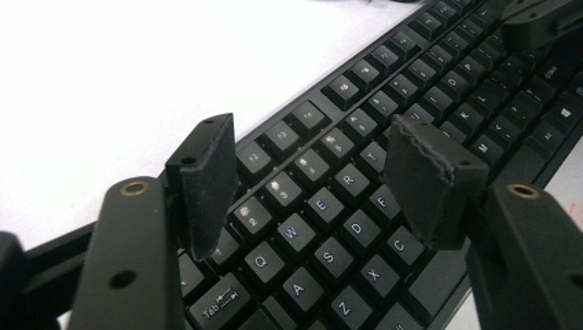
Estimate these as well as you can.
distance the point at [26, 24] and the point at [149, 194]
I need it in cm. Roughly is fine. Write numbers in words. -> Twenty-two centimetres
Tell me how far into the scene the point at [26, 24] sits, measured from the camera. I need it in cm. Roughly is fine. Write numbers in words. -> Twenty centimetres
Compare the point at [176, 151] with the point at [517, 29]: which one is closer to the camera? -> The point at [176, 151]
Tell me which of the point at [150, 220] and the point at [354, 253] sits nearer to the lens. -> The point at [150, 220]
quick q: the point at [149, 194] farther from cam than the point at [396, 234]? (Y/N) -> N
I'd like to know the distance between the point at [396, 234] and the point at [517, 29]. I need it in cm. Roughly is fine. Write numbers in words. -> Thirteen centimetres
